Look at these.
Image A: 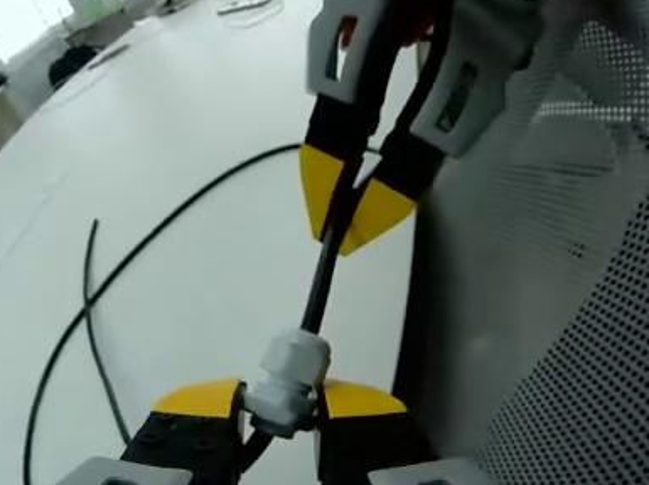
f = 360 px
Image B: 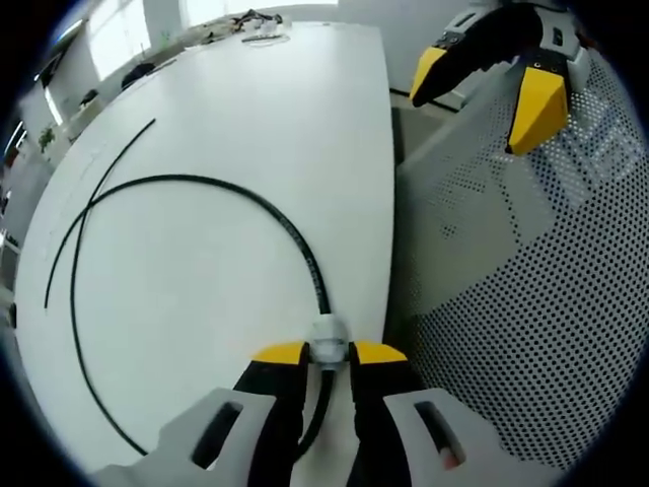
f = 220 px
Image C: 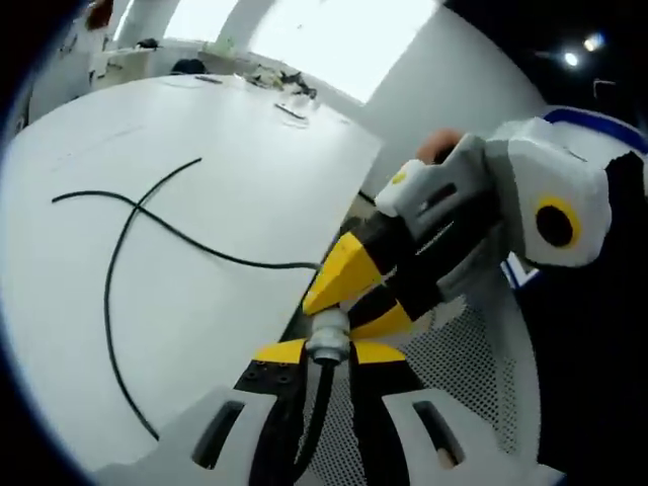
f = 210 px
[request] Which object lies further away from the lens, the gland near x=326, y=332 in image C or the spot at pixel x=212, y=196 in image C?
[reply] The spot at pixel x=212, y=196 in image C.
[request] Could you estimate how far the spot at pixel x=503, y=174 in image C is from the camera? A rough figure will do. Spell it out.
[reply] Seventy-four millimetres.
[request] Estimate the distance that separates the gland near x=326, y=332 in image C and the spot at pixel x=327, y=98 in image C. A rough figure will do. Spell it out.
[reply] Two thousand three hundred eight millimetres.
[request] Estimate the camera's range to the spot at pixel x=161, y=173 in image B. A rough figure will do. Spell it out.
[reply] One hundred seventy-eight millimetres.
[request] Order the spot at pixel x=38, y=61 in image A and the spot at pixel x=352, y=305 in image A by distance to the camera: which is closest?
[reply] The spot at pixel x=352, y=305 in image A.
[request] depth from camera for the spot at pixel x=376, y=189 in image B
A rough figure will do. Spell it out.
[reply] One hundred seventy-four millimetres.
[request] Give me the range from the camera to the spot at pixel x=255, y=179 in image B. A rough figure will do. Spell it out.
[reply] One hundred seventy-four millimetres.
